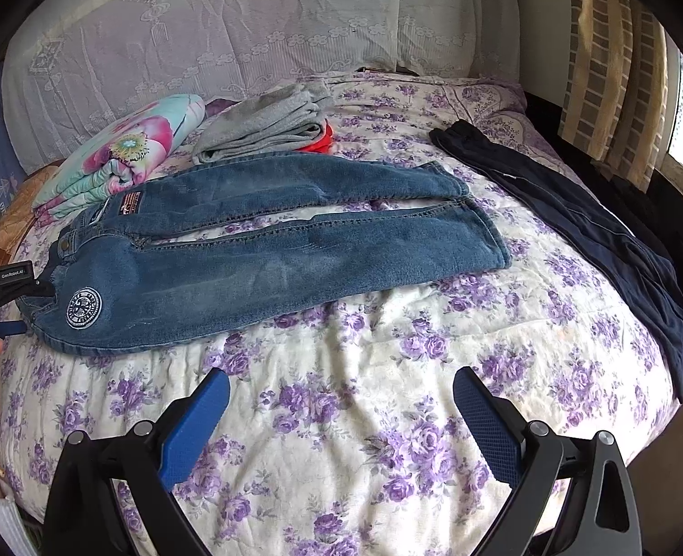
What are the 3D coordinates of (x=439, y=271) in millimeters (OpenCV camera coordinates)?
(87, -6, 240)

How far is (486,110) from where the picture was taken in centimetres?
58.8

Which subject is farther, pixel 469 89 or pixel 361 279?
pixel 469 89

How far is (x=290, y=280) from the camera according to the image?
0.787 feet

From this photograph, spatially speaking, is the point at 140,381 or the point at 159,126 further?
the point at 159,126

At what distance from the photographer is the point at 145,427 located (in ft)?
0.199

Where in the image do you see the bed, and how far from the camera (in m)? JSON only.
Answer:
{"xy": [385, 345], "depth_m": 0.205}

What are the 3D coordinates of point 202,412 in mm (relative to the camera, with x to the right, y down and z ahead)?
(-50, 48, 83)

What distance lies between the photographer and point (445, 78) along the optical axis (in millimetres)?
629

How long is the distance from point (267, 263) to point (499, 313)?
0.223 metres

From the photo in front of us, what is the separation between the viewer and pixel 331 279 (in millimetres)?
237

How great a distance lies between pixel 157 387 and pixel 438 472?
221 mm

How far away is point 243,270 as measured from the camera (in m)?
0.252

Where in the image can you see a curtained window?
(621, 83)

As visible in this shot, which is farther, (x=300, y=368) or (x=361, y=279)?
(x=361, y=279)

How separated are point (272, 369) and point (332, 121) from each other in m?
0.571

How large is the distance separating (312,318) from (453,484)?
16.7 cm

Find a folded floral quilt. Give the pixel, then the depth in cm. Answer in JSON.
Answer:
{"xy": [127, 151], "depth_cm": 37.4}

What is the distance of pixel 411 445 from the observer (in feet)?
0.493

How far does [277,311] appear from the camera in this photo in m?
0.218
